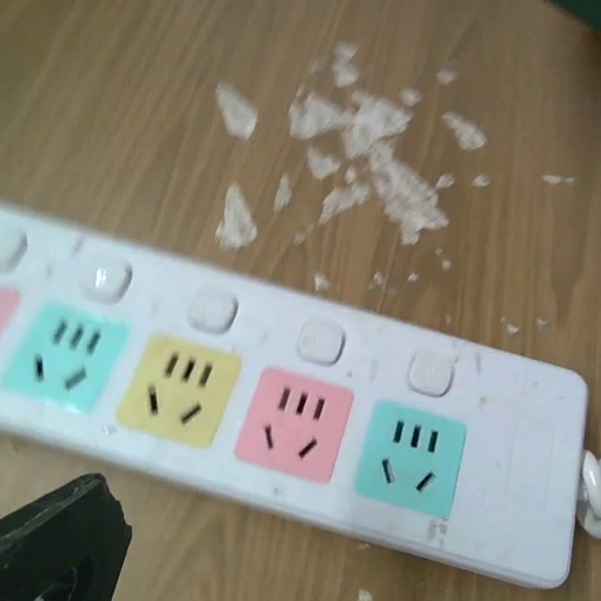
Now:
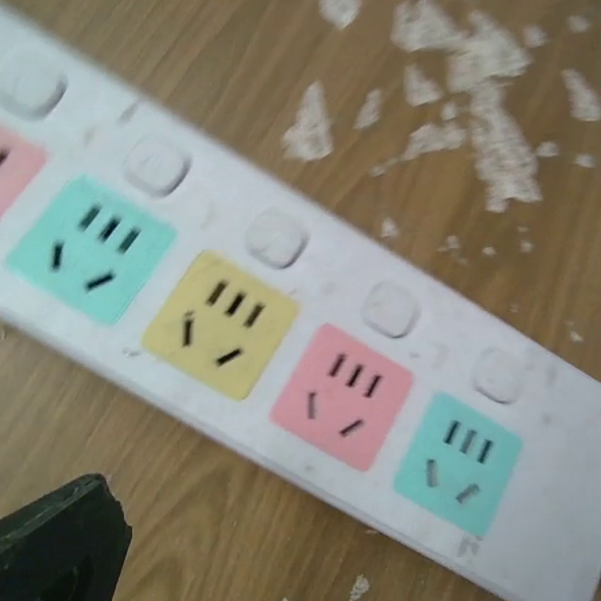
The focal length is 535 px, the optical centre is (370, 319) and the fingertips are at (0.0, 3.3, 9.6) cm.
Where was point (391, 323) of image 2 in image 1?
[324, 352]
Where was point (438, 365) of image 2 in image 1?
[373, 378]
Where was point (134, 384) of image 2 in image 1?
[115, 455]
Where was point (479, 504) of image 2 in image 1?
[437, 489]
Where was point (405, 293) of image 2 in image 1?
[330, 325]
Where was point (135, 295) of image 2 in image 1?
[105, 383]
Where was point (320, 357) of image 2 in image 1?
[268, 395]
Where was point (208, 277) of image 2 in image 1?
[162, 354]
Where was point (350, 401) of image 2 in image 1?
[302, 425]
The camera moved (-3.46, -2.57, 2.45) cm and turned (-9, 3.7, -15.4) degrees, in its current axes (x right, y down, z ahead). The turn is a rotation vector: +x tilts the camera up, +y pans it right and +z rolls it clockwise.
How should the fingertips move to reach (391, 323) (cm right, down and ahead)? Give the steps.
Same point in image 1: (324, 352)
Lens distortion: small
Without the rotation = (324, 352) rotated by (9, -3.7, 15.4) degrees = (293, 250)
Parallax in x = 293 - 391 = -98 px
Pixels from centre = 293 - 370 = -77 px
Depth = (focal length * move right - pixels from centre * move ahead) / parallax = (535 * (-3.46) - (-77) * 2.45) / (-98) = (-1851.1 - (-188.65)) / (-98) = -1662.45 / (-98) = 17.0 cm
Right of the camera = (x - centre x) * depth / focal length = (391 - 370) * 17.0 / 535 = 0.7 cm
Down from the camera = (y - centre y) * depth / focal length = (323 - 319) * 17.0 / 535 = 0.1 cm
Offset = (right, down, depth) - fingertips = (0.7, 0.1, 17.0) - (0.0, 3.3, 9.6) = (0.7, -3.2, 7.4) cm
Would closing now pinch that exact spot? no
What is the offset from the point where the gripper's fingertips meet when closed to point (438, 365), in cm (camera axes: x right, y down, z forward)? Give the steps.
Same point in image 1: (373, 378)
Lens distortion: small
Without the rotation = (373, 378) rotated by (9, -3.7, 15.4) degrees = (334, 289)
Parallax in x = 334 - 438 = -104 px
Pixels from centre = 334 - 370 = -36 px
Depth = (focal length * move right - pixels from centre * move ahead) / parallax = (535 * (-3.46) - (-36) * 2.45) / (-104) = (-1851.1 - (-88.2)) / (-104) = -1762.9 / (-104) = 17.0 cm
Right of the camera = (x - centre x) * depth / focal length = (438 - 370) * 17.0 / 535 = 2.2 cm
Down from the camera = (y - centre y) * depth / focal length = (365 - 319) * 17.0 / 535 = 1.5 cm
Offset = (right, down, depth) - fingertips = (2.2, 1.5, 17.0) - (0.0, 3.3, 9.6) = (2.2, -1.8, 7.4) cm
Would closing now pinch that exact spot? no
